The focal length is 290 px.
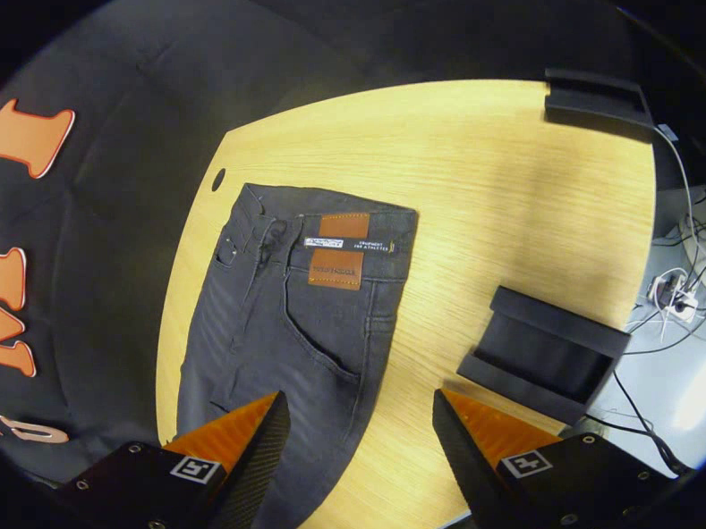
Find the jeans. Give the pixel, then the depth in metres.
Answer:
(296, 306), 0.241 metres

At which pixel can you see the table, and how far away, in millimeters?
(521, 197), 155 millimeters

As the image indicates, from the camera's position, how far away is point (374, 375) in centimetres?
18.8

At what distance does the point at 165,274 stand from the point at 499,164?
2.384ft

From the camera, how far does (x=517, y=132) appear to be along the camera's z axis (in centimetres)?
16.1

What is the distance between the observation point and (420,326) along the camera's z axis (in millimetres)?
180

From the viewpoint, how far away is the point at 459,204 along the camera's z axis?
0.597 ft

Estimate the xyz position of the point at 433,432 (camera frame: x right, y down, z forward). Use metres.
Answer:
(0.053, 0.124, 0.153)

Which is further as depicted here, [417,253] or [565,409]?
[417,253]

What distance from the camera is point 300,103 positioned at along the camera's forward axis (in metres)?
0.63

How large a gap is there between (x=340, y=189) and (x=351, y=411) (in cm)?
21.7

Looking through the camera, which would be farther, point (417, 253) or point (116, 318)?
point (116, 318)

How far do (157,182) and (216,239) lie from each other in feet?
0.94

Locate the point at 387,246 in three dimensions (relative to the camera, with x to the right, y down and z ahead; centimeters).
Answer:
(2.5, -1.5, 20.5)

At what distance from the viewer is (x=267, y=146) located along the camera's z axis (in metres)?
0.41

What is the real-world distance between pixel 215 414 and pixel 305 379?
0.624 ft

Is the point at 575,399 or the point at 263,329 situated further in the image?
the point at 263,329

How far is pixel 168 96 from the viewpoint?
431 mm

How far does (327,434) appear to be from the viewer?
0.636 feet
